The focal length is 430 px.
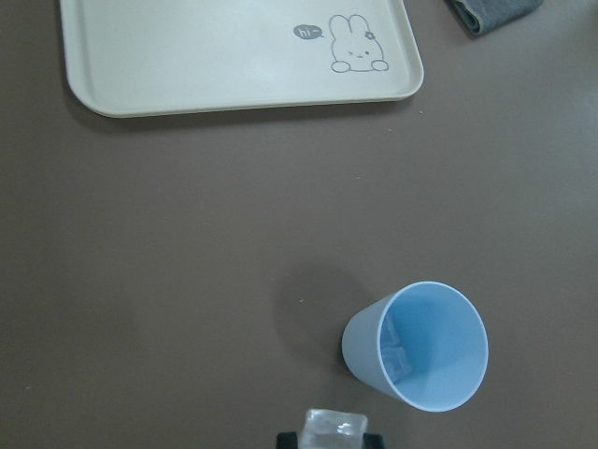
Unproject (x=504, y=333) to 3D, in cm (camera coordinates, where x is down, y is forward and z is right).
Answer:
(9.2, 37.5, 17.7)

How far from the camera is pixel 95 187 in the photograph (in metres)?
0.31

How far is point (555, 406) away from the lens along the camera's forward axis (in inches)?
14.57

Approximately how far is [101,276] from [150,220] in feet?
0.17

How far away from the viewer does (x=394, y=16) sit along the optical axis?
1.428 feet

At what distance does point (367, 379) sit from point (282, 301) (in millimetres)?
83

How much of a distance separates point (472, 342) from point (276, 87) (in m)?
0.25

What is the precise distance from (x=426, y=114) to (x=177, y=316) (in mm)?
291

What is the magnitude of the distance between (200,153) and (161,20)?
0.12m

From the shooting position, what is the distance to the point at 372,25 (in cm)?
42.5

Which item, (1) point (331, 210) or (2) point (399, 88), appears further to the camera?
(2) point (399, 88)

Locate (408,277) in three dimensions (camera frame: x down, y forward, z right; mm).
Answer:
(42, 364, 91)

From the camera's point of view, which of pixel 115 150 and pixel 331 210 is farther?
pixel 331 210

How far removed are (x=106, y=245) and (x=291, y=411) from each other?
0.572ft

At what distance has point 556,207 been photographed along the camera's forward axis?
43.2 centimetres

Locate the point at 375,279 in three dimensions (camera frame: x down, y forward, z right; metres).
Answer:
(0.043, 0.355, 0.062)

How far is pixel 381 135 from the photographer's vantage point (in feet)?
1.30

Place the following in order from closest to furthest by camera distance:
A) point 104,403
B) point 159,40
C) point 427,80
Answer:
point 104,403, point 159,40, point 427,80

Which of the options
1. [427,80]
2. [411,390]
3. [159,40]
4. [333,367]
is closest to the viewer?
[411,390]

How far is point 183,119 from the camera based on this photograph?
0.34 metres

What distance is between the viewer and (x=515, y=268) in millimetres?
397

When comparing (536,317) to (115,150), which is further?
(536,317)

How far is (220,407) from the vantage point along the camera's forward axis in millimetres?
296
